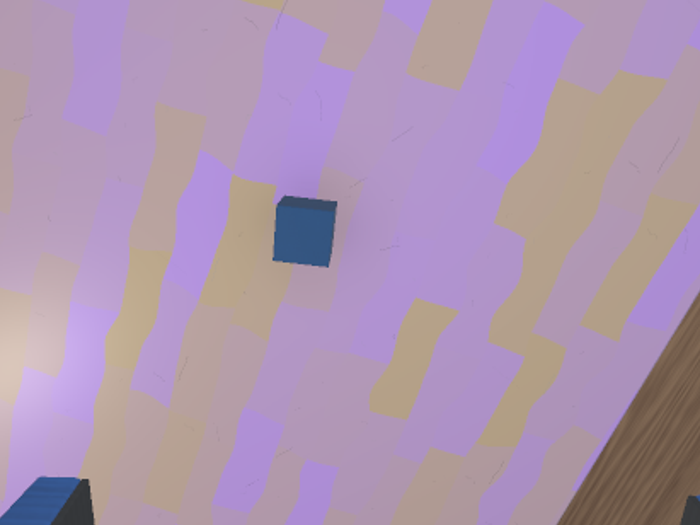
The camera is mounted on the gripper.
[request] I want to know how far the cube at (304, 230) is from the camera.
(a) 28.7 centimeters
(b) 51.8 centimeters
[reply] a
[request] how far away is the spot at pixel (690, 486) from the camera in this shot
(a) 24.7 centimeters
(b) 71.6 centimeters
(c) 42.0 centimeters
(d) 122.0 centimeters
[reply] d
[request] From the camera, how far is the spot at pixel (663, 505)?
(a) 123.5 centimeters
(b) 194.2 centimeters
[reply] a
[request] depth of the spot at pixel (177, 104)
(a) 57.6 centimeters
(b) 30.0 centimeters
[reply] b
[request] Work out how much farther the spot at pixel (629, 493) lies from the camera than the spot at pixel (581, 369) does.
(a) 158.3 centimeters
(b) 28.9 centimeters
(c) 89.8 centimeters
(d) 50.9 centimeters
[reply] c
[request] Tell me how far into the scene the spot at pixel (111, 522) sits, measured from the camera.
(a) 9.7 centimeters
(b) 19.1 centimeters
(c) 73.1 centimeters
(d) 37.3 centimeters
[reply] d
